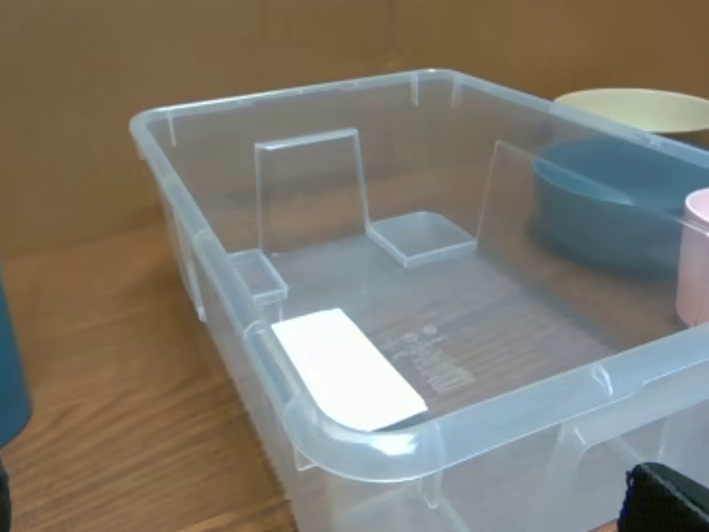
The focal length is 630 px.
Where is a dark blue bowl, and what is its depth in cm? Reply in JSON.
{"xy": [615, 186], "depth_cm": 38.8}
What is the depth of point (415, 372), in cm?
39.0
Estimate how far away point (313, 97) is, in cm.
50.3
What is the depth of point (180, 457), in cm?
34.2
